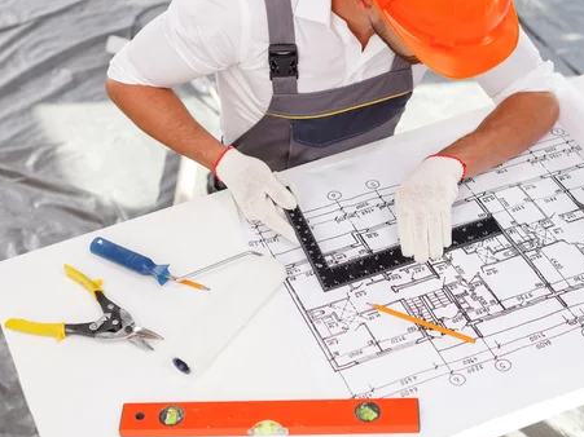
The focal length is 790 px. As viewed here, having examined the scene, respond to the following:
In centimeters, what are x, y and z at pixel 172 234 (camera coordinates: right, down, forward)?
(-29, 4, 192)

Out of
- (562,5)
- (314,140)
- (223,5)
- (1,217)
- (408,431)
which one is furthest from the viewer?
(562,5)

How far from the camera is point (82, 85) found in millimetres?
3775

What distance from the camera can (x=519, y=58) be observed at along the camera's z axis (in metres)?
2.21

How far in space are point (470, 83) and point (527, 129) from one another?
171 cm

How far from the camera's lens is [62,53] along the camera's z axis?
12.7ft

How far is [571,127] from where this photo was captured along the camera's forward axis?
2153 millimetres

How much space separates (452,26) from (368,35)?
388 millimetres

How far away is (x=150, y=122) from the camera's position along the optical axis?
86.3 inches

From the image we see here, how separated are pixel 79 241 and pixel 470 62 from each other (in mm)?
1006

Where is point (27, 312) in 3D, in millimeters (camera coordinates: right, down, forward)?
(-577, 206, 1751)

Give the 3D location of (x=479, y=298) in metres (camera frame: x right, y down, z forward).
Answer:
(0.42, 0.18, 1.75)

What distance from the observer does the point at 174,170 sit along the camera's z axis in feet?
11.3

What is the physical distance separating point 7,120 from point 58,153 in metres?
0.33

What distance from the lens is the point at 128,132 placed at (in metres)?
3.59

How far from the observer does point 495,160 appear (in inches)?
81.6

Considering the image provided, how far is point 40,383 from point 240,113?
1.04m

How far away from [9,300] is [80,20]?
2597mm

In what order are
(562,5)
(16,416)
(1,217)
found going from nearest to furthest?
(16,416)
(1,217)
(562,5)

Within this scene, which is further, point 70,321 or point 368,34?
point 368,34

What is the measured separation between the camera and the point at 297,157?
240 cm

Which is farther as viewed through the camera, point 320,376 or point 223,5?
point 223,5

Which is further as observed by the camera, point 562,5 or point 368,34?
point 562,5
